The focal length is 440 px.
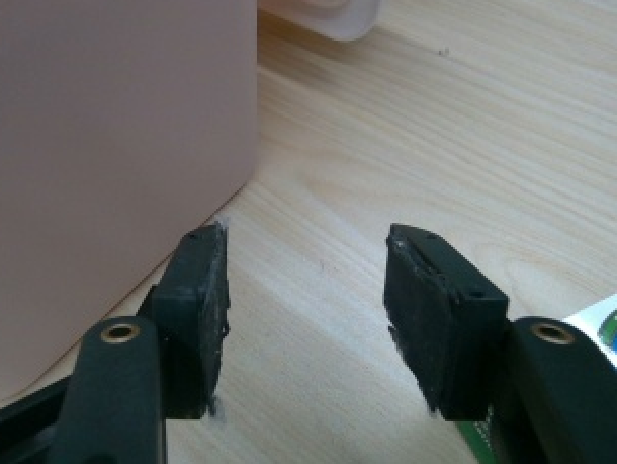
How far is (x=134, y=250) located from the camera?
15.1 centimetres

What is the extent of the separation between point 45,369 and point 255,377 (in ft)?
0.232

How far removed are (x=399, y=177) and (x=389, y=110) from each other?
0.148ft

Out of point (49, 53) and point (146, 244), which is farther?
point (146, 244)

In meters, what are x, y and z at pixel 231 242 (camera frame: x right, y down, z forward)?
(-0.032, 0.004, 0.181)

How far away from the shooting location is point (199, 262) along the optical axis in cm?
8.2

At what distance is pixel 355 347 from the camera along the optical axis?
0.160m

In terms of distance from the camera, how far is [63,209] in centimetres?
11.4

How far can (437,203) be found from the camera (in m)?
0.200

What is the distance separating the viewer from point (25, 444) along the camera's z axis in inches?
2.31

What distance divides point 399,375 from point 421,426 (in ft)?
0.056

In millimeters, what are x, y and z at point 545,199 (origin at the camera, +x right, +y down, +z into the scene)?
(105, -15, 206)

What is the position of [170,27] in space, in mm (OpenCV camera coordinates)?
(-36, -54, 112)

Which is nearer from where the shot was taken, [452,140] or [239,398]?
[239,398]

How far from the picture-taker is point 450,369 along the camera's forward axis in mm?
77

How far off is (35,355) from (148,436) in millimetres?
111

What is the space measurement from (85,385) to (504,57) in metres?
0.280

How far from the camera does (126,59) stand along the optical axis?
0.106 metres

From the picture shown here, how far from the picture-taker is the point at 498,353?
0.248ft

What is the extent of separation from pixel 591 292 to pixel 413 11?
20.0 centimetres

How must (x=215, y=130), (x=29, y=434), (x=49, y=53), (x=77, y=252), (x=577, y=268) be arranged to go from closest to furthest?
(x=29, y=434), (x=49, y=53), (x=77, y=252), (x=215, y=130), (x=577, y=268)

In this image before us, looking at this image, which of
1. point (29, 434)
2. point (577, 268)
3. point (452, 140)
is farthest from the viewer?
point (452, 140)

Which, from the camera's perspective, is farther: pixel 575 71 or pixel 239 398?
pixel 575 71
